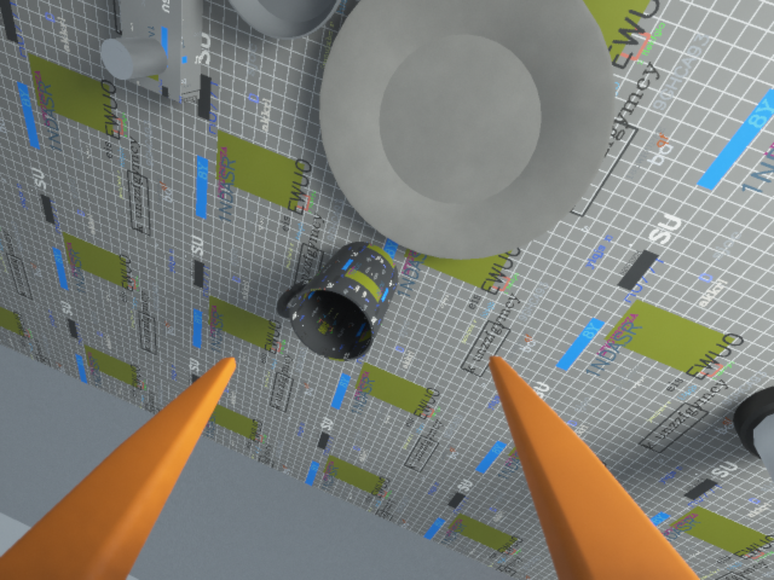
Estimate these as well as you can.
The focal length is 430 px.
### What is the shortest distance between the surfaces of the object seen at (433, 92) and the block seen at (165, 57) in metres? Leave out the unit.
0.12

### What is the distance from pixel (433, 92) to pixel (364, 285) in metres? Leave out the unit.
0.16

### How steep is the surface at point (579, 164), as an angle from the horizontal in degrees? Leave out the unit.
14

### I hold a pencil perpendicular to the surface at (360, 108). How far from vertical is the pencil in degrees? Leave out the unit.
18

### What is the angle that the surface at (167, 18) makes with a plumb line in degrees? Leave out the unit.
90

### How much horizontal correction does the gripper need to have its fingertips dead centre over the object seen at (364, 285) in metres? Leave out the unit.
0.16

